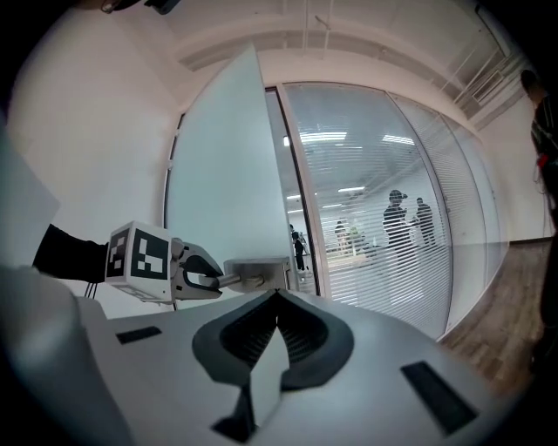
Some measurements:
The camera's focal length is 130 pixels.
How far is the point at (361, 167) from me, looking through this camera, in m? 0.659 meters
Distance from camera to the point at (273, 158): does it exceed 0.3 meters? yes
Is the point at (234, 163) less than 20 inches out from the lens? no
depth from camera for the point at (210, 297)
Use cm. 20.7 centimeters
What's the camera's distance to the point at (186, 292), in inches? 6.6 inches
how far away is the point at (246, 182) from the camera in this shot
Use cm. 70.5 centimeters
